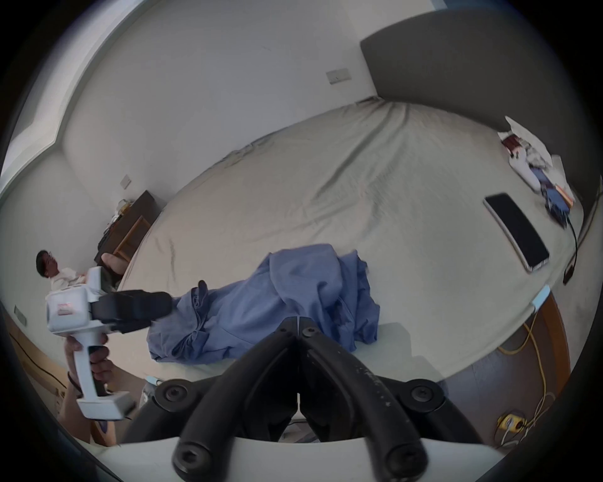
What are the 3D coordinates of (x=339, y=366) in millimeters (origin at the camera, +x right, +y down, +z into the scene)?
(14, 48, 57)

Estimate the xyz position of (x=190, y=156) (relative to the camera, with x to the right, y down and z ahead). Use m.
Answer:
(-0.944, -0.720, 1.213)

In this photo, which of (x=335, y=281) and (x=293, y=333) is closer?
(x=293, y=333)

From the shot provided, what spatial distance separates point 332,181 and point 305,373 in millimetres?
396

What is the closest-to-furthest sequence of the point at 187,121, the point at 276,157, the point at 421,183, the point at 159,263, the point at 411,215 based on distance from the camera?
the point at 411,215, the point at 421,183, the point at 159,263, the point at 276,157, the point at 187,121

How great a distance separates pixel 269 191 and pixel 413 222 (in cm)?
38.6

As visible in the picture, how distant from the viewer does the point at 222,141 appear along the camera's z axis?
1.191 m

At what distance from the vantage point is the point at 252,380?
1.93 inches

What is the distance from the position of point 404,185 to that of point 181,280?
1.829ft

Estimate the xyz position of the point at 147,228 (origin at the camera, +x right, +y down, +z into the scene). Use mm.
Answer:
(-1372, -117, 1191)

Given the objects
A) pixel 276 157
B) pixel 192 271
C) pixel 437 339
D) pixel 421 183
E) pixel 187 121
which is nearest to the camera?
pixel 437 339

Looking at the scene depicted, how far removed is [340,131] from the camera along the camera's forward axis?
0.644m

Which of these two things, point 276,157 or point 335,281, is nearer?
point 335,281

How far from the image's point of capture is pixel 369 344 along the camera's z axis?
166 millimetres

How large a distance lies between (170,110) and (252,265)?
5.060 ft

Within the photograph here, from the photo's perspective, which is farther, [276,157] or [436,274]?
[276,157]

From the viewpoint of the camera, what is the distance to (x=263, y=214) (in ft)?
1.374

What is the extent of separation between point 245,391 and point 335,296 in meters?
0.122

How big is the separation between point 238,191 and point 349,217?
0.449 meters

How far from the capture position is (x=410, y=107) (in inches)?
25.03

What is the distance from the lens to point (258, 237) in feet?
1.212

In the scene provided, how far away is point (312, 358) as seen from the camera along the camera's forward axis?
67mm

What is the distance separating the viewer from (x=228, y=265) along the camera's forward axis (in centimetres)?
34.7
